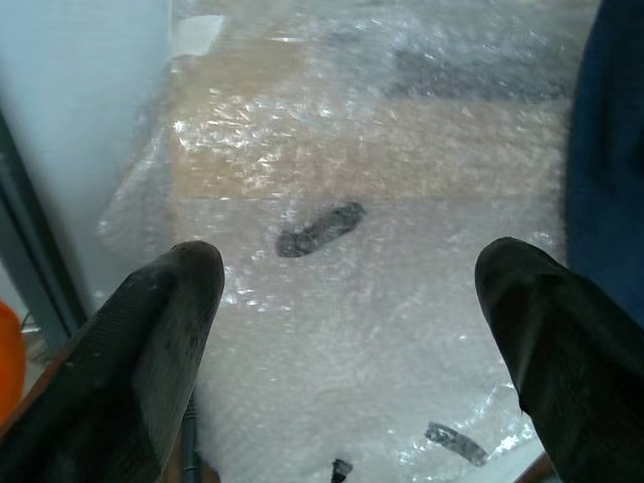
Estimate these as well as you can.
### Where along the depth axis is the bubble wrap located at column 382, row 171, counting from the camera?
approximately 19.8 centimetres

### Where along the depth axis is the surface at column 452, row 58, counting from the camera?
approximately 18.7 centimetres

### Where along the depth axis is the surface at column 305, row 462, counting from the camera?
approximately 31.7 centimetres

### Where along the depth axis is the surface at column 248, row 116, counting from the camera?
approximately 18.4 centimetres

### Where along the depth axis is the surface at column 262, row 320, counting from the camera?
approximately 23.9 centimetres

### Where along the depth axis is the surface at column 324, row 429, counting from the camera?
approximately 29.5 centimetres

